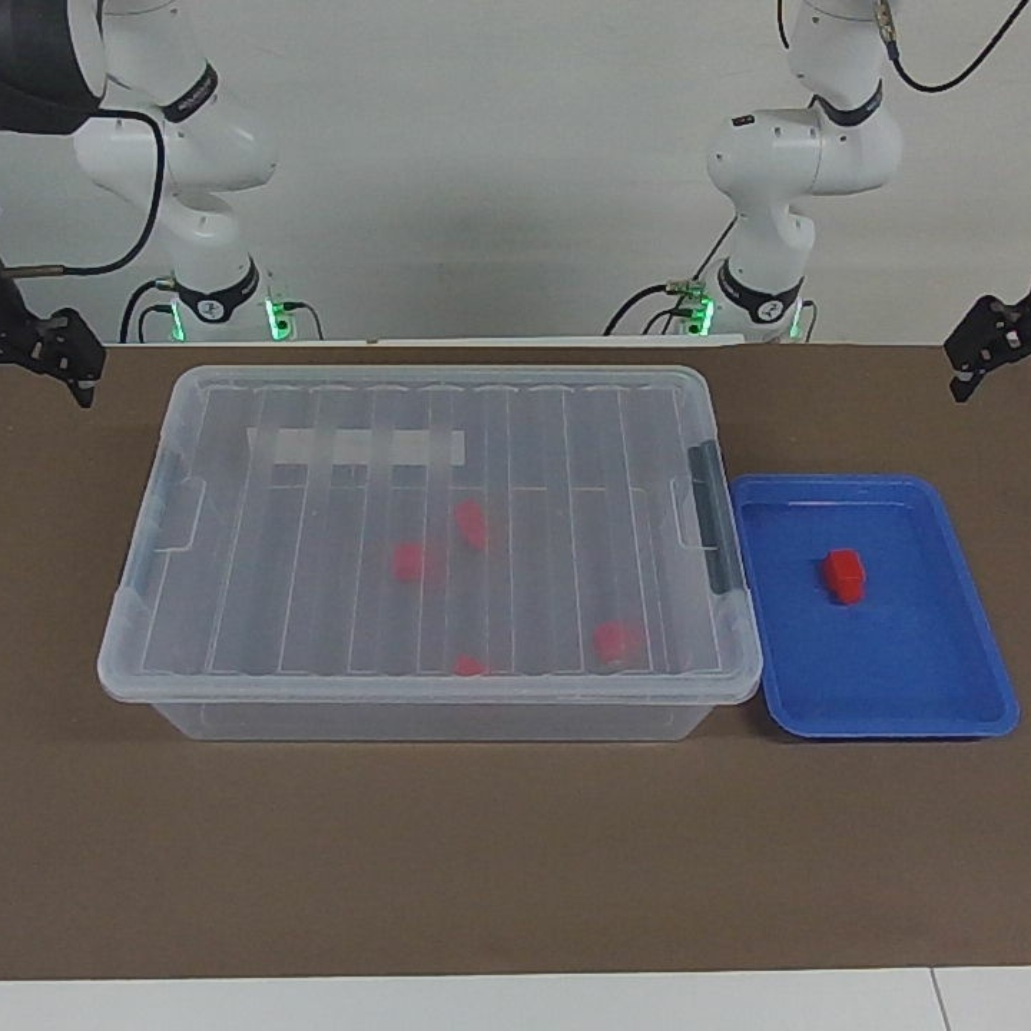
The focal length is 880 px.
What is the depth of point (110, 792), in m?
0.874
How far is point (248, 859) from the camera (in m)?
0.838
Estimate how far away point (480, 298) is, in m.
1.981
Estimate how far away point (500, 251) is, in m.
1.875
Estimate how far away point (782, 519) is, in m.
1.074
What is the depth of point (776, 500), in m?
1.080
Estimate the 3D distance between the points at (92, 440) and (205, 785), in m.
0.506
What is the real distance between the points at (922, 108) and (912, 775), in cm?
133.1
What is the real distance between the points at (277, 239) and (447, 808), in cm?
135.4
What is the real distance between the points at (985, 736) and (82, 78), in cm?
98.4
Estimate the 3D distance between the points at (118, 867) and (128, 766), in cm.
9.7
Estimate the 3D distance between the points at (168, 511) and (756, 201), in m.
0.841
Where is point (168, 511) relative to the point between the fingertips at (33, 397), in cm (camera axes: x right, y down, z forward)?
8.0, 9.9, 9.9
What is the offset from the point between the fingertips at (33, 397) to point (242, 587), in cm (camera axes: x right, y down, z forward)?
16.7, 16.9, 4.8
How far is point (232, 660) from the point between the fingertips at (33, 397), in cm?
28.5
